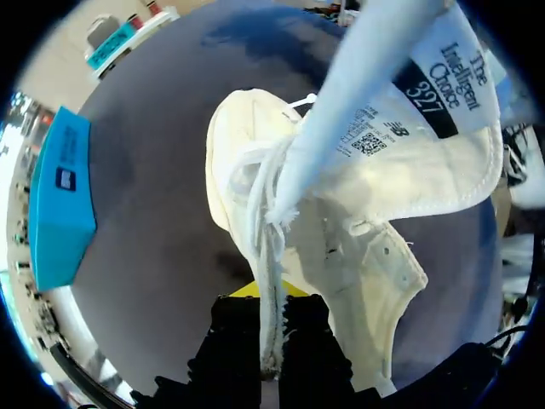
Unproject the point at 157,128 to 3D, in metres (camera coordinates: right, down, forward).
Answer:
(-0.177, -0.125, 0.219)

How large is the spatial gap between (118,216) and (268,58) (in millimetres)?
347

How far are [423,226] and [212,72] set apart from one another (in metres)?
0.378

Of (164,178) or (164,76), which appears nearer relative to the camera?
(164,178)

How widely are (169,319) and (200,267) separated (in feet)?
0.344

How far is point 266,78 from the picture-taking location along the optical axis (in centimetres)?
20.7

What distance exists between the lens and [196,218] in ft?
0.634

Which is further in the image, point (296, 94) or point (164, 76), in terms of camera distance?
point (164, 76)

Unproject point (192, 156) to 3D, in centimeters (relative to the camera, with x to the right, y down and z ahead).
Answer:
(-9.8, -6.5, 20.3)

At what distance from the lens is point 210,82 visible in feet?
0.715

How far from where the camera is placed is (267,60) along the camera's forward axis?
21.2cm

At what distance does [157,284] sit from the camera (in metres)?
0.190

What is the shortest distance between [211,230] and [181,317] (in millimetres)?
128

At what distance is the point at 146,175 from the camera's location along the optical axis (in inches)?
8.26

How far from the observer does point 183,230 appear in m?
0.194

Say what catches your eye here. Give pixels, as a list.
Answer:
- tongue (426,145)
- thin white lace (271,333)

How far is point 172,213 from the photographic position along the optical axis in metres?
0.198

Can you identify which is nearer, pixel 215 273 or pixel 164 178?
pixel 215 273
